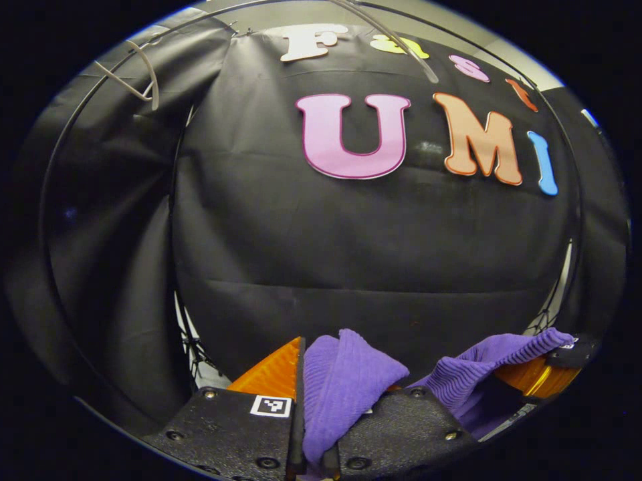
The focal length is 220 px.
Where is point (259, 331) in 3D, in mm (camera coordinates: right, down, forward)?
(-154, 259, 477)

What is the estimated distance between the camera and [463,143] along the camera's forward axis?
0.42m

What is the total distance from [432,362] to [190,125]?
1070 millimetres

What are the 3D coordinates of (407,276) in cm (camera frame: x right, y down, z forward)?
(20.5, 9.5, 46.9)

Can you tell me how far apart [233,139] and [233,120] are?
77 millimetres

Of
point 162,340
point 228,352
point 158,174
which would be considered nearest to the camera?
point 162,340

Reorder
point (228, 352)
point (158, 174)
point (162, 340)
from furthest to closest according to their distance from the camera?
point (228, 352), point (158, 174), point (162, 340)

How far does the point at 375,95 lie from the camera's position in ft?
1.45

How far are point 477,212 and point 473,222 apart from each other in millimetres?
31

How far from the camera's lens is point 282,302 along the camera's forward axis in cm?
47.8

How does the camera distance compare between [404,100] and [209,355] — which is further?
[209,355]

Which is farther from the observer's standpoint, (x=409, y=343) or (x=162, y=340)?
(x=409, y=343)

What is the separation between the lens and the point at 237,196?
477 millimetres

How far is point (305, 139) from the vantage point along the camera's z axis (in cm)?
48.4

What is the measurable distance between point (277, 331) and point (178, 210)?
446 millimetres

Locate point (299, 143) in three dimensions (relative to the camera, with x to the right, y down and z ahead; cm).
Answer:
(-5.2, -27.7, 48.4)

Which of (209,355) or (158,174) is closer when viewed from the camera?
(158,174)

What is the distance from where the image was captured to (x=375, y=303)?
472mm

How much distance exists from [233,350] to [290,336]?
189mm

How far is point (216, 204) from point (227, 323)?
0.35 m

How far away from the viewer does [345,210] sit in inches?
18.99

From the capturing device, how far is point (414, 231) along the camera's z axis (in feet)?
1.55

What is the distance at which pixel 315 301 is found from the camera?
1.564 ft
